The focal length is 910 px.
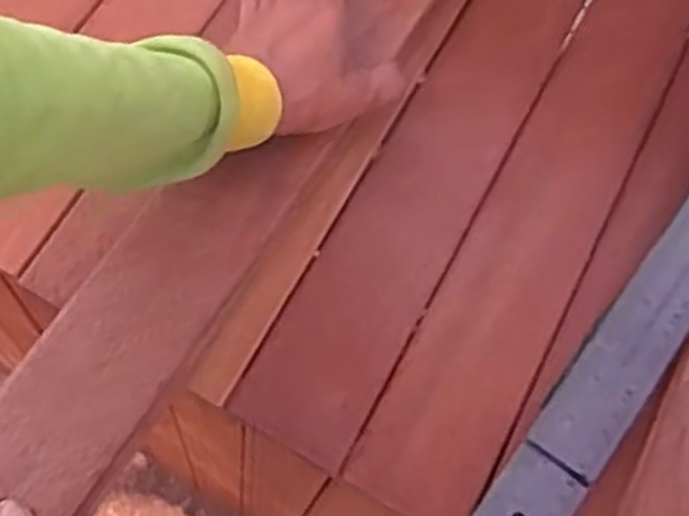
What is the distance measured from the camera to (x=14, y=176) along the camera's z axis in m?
0.351

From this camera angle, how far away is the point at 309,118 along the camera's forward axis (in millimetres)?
486

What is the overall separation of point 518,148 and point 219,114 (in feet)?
0.657

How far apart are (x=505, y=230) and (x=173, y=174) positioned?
0.651 ft

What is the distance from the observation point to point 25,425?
0.436 m

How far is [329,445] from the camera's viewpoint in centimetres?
47.3

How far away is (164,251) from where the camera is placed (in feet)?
1.576

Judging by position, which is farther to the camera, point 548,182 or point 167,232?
point 548,182

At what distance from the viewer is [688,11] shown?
1.950 ft

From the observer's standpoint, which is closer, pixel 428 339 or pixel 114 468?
pixel 114 468

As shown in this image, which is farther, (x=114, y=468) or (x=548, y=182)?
(x=548, y=182)

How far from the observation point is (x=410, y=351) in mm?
499

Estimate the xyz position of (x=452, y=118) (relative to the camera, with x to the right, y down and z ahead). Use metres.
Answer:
(0.063, -0.085, 0.551)

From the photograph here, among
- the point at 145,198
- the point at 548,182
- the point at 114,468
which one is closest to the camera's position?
the point at 114,468

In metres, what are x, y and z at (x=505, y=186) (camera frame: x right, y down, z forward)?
(0.092, -0.043, 0.543)

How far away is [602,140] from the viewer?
55.9 cm

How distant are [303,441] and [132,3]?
11.41 inches

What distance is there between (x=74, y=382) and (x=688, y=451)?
29.9cm

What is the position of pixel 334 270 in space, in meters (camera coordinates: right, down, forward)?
(-0.007, 0.006, 0.510)

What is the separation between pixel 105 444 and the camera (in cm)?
43.8

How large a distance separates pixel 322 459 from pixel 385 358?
0.209 feet

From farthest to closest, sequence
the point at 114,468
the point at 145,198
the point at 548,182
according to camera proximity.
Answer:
the point at 548,182
the point at 145,198
the point at 114,468

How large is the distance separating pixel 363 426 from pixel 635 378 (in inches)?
5.47
